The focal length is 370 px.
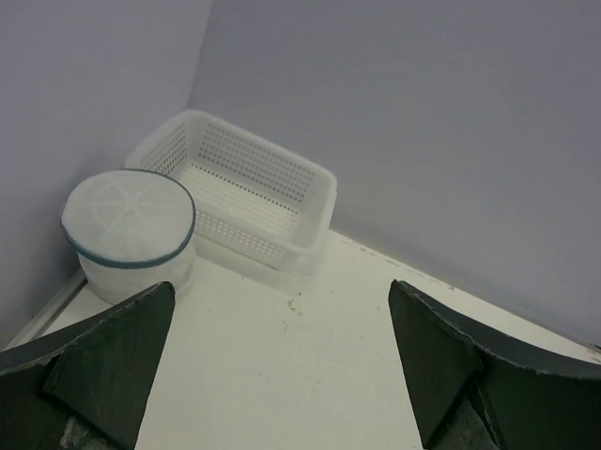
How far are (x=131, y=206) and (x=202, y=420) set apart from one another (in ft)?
0.94

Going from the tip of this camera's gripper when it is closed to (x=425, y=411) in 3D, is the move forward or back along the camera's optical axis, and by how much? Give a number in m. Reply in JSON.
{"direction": "back", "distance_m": 0.038}

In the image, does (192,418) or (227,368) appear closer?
(192,418)

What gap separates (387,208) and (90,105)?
581 mm

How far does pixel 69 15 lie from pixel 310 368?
53.3 centimetres

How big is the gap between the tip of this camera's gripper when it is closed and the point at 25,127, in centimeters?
35.8

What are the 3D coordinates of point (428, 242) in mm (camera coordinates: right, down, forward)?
(278, 33, 833)

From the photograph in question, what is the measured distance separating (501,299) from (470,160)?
0.40 meters

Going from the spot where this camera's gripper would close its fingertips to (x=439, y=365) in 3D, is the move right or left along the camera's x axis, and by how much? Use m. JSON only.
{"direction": "right", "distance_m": 0.045}

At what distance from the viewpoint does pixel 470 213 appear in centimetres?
76.5

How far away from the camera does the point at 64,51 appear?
356mm

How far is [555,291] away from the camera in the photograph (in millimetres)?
843

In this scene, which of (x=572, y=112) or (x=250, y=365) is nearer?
(x=250, y=365)

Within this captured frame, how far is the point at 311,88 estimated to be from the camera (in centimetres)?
68.2

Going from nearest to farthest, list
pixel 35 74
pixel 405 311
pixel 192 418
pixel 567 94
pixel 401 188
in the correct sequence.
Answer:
1. pixel 405 311
2. pixel 35 74
3. pixel 192 418
4. pixel 567 94
5. pixel 401 188

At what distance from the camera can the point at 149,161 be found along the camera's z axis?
63.5cm

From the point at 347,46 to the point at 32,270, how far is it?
583mm

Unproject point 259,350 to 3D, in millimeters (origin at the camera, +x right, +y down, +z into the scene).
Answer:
(-72, 188, 561)

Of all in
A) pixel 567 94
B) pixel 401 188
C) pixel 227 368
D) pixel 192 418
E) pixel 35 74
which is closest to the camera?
pixel 35 74

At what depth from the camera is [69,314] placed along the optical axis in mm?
489

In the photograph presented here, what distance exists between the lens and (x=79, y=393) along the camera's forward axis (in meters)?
0.08

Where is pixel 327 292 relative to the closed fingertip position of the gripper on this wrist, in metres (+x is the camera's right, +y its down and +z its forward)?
(0.047, 0.098, 0.544)

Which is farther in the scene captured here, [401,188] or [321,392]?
[401,188]

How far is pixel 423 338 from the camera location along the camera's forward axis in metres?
0.11

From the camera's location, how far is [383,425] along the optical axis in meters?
0.55

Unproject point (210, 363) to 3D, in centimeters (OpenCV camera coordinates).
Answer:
(-13.6, 19.3, 51.9)

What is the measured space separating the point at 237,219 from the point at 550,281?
72.5cm
